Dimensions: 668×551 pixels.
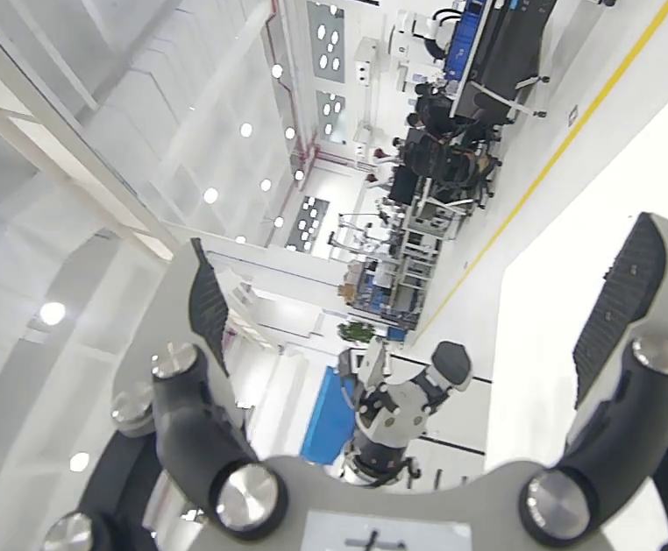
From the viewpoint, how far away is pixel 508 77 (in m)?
2.924

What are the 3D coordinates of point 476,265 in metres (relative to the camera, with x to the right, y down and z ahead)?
(1.509, -0.102, 4.281)

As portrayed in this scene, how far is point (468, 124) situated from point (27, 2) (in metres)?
4.010

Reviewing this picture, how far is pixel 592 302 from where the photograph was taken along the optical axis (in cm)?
43.2

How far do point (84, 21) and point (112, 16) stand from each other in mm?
282

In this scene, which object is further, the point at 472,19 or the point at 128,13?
the point at 128,13

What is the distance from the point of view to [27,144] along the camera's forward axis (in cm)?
275.8

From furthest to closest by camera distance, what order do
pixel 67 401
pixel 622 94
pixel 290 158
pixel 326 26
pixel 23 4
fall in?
1. pixel 290 158
2. pixel 326 26
3. pixel 67 401
4. pixel 23 4
5. pixel 622 94

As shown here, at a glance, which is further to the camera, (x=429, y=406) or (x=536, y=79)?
(x=536, y=79)

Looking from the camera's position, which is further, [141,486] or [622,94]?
[622,94]

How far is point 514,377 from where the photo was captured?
64.5 cm

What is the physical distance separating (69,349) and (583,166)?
4259 millimetres

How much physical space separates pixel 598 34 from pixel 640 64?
736mm

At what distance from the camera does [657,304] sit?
75 mm

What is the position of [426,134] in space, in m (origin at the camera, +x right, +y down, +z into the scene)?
(1.068, -1.605, 4.534)

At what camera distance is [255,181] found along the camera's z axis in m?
5.767

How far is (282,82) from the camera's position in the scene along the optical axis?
18.130 feet

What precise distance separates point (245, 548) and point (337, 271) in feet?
17.799

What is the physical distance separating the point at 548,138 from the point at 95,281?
3.968 meters

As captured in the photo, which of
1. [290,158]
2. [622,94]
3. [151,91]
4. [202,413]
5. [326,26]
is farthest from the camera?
[290,158]

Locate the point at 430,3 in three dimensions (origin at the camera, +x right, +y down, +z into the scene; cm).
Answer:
(119.0, -335.9, 464.6)

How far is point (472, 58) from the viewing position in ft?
8.706

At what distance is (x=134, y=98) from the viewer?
3.342 m
